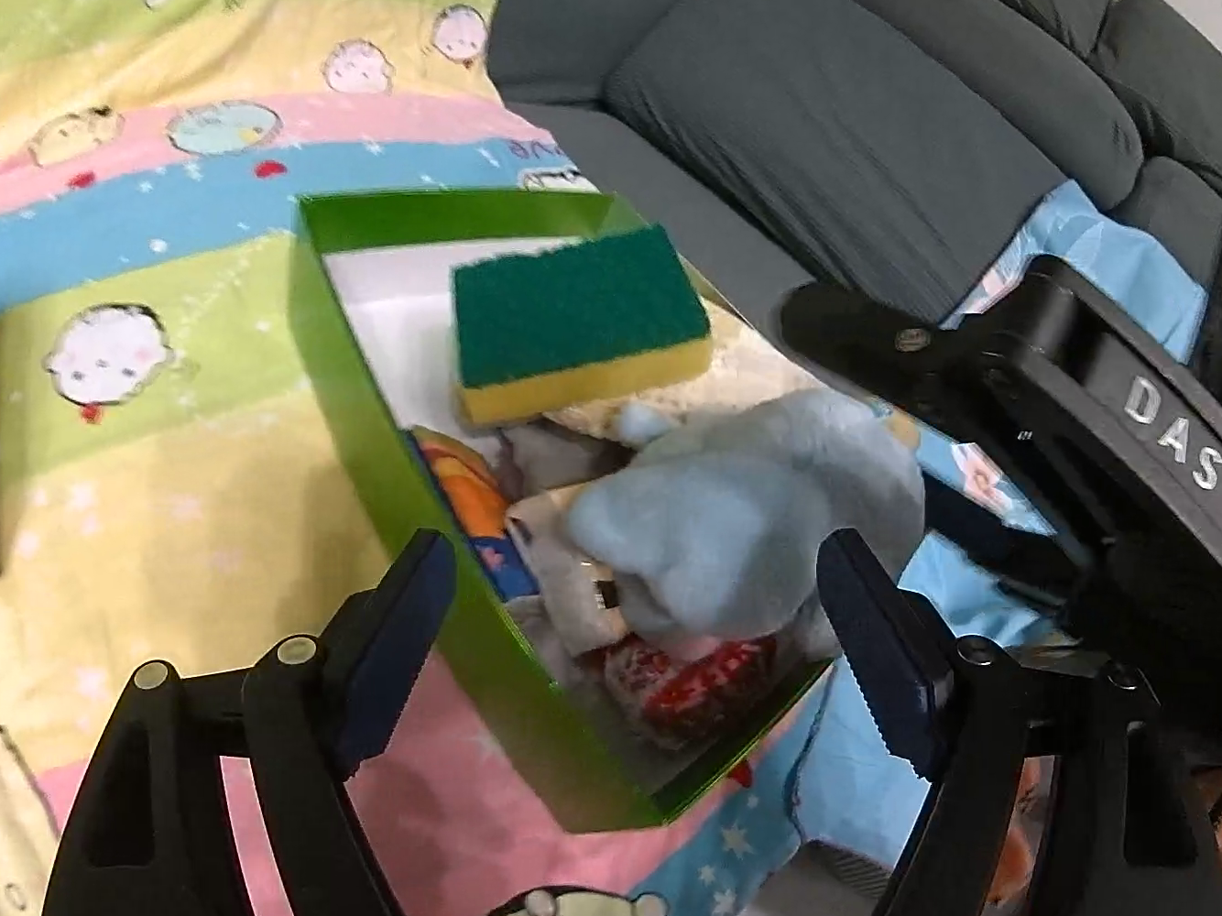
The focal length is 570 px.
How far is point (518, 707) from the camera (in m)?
0.141
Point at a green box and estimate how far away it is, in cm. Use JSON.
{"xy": [529, 714], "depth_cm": 13.6}
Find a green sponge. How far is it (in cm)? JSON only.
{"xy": [605, 317], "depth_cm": 20.1}
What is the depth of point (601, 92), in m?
0.757
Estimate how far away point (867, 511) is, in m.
0.138
